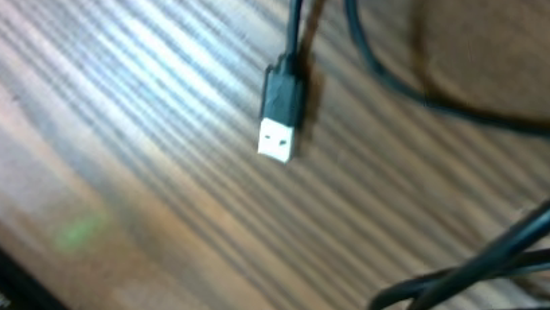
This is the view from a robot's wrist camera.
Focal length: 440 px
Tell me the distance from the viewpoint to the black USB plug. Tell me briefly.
Depth: 14.0 centimeters.
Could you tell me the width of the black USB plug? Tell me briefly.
I'd estimate 1.4 centimeters.
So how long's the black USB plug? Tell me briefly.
My estimate is 3.4 centimeters.
